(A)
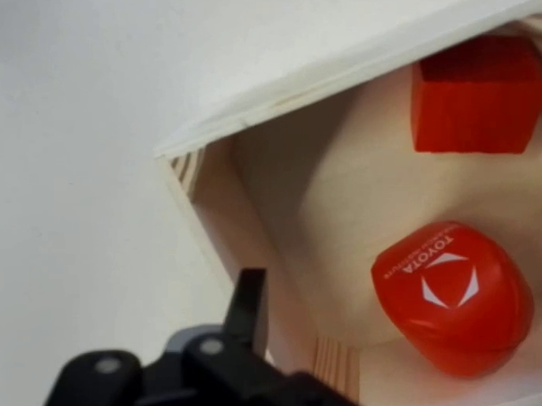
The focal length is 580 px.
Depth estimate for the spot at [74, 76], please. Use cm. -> About 24.2 centimetres.
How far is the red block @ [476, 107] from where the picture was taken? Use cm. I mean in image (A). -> Maybe 18.6 centimetres.
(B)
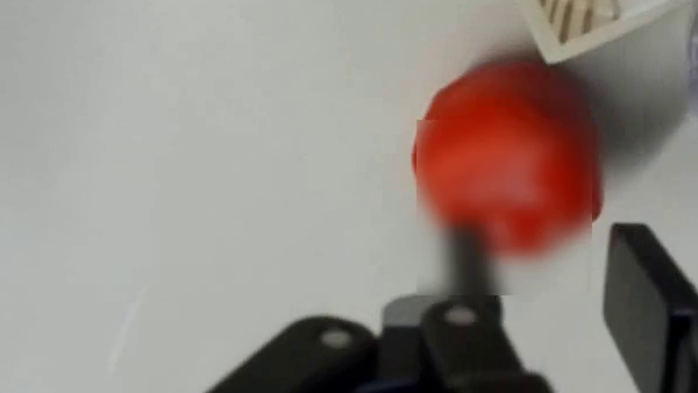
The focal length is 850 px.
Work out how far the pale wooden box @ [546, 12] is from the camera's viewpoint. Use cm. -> 17.6 centimetres.
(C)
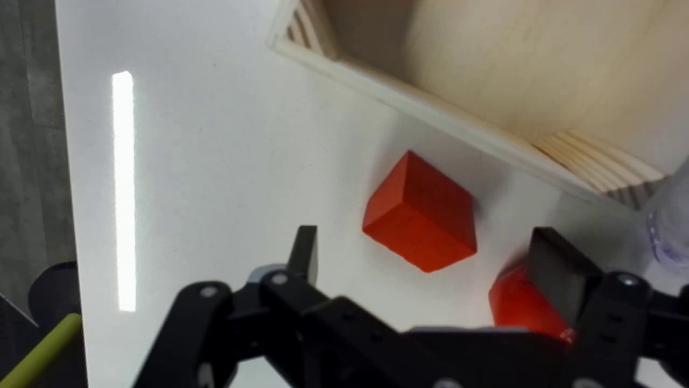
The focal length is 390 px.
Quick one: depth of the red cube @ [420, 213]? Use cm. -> It's about 15.5 centimetres away.
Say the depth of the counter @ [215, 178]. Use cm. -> It's 19.3 centimetres away.
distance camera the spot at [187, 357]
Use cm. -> The camera is 8.5 centimetres from the spot at [187, 357].
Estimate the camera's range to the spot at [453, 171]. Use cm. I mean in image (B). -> About 23.4 centimetres.
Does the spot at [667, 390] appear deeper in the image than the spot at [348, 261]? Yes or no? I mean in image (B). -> No.
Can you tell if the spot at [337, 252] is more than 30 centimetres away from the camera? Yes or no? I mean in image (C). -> No.
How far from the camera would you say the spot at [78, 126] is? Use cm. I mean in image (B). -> Approximately 29.2 centimetres.
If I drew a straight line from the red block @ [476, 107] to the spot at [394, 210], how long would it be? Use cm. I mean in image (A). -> I get 6.5 centimetres.
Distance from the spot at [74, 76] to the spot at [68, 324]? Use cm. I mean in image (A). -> I get 12.0 centimetres.
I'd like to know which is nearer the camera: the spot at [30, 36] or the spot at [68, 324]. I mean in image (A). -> Should be the spot at [30, 36].
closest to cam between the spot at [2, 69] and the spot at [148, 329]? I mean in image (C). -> The spot at [148, 329] is nearer.
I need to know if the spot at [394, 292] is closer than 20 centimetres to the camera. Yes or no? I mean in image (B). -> No.
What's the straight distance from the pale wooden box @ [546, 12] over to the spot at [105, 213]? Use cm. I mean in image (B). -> Just about 19.6 centimetres.
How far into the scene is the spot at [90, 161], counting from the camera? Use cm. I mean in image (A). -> It's 25.4 centimetres away.
